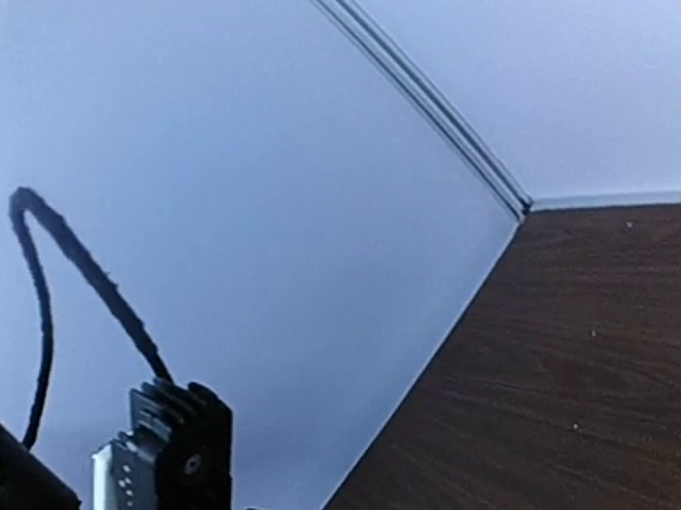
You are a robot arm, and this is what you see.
> Judging from the image, how far is the spot at pixel 655,253 from the spot at pixel 390,486, in millimetres? Number only.
393
> Judging from the image, how far is the spot at pixel 93,269 from the spot at pixel 534,505, in millimetres? Number only.
535
> Judging from the image, how far is the spot at pixel 445,107 from the spot at pixel 269,443, in millimetres? Number only.
520
